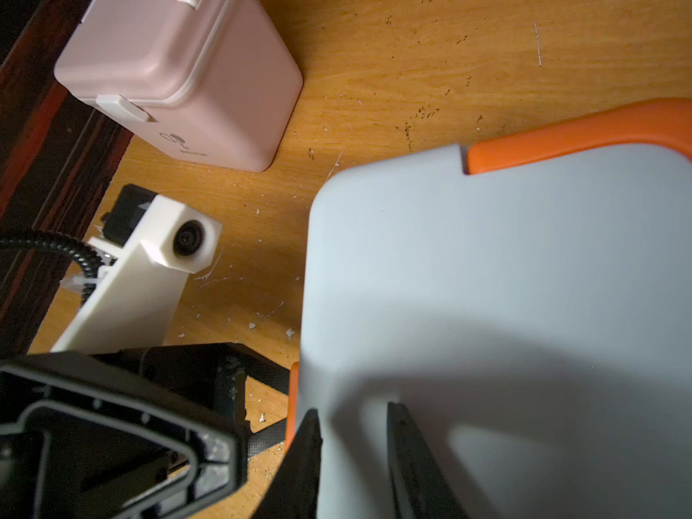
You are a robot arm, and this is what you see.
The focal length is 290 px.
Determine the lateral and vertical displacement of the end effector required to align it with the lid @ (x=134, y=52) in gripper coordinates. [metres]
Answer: The gripper should go 0.181 metres to the left and 0.122 metres up.
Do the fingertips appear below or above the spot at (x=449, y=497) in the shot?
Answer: The fingertips appear above the spot at (x=449, y=497) in the shot.
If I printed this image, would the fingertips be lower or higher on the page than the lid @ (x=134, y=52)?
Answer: In the image, the fingertips appear lower than the lid @ (x=134, y=52).
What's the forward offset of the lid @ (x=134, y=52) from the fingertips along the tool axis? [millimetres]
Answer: About 222 millimetres along the axis.
